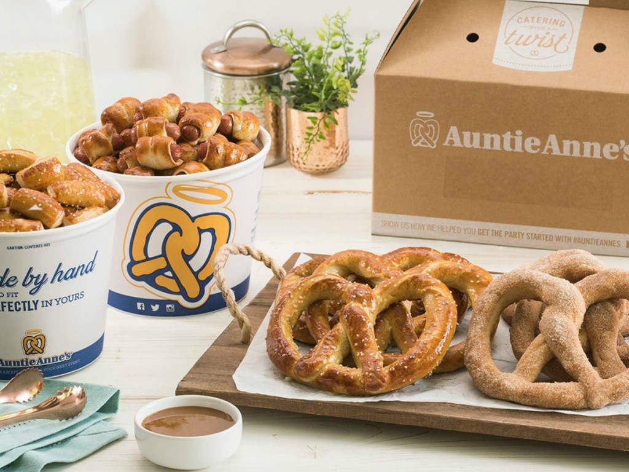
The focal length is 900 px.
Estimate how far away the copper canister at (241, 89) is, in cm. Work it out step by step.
Opposite edges: (265, 27), (265, 166)
True span ≈ 27.8 cm
Apparent span = 166 - 27 = 139 px
Depth = focal length × true span / apparent span = 900 × 27.8 / 139 = 180.0 cm
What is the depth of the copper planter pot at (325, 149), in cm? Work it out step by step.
Opposite edges: (317, 113), (317, 174)
True span ≈ 12.3 cm
Apparent span = 174 - 113 = 61 px
Depth = focal length × true span / apparent span = 900 × 12.3 / 61 = 181.5 cm
